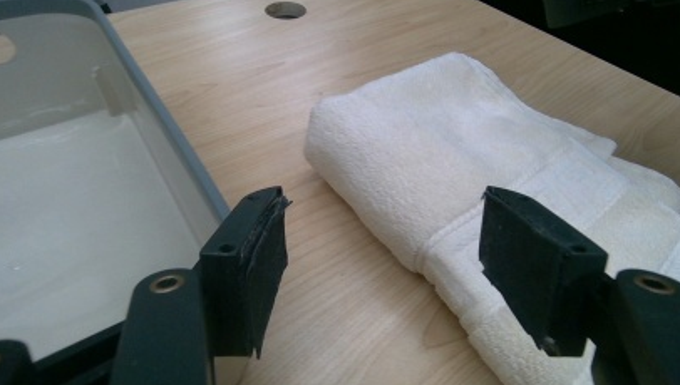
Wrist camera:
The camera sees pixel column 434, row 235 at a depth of 18.4 cm.
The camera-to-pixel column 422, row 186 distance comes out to 19.5 cm.
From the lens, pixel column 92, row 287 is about 20.1 cm away.
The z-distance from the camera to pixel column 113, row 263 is 21.0 cm.
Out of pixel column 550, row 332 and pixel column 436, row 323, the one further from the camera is pixel column 436, row 323.
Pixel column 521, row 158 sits 22.2 cm from the camera.
